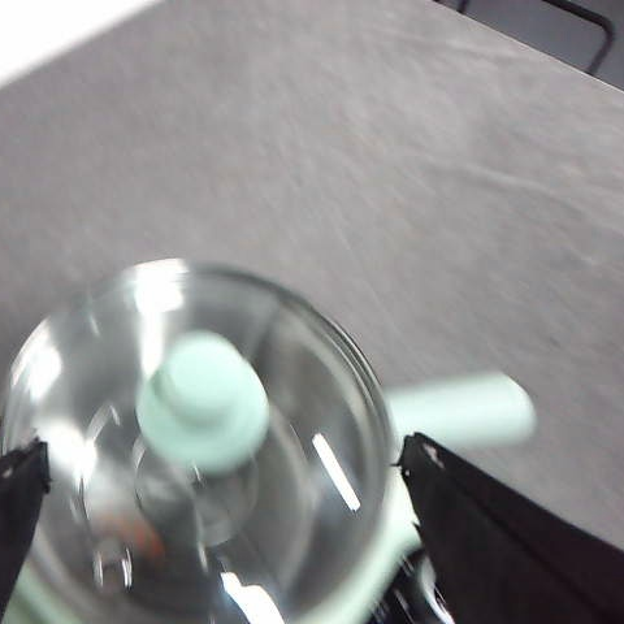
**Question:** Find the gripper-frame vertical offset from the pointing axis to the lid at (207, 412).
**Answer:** Down 3.3 cm.

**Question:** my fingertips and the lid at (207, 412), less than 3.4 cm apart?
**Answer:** Nope.

